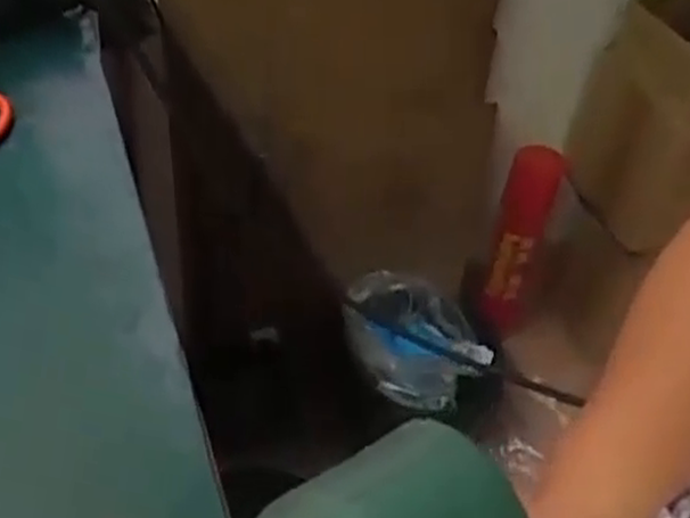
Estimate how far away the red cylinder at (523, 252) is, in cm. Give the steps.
Edges: (547, 145), (495, 330)
Physical size ~ 25.1 cm
Size in the image = sqrt((547 - 495)**2 + (330 - 145)**2) = 192 px
Focal length ~ 860 px
Distance from the camera = focal length * physical size / size in the image = 860 * 25.1 / 192 = 112.4 cm
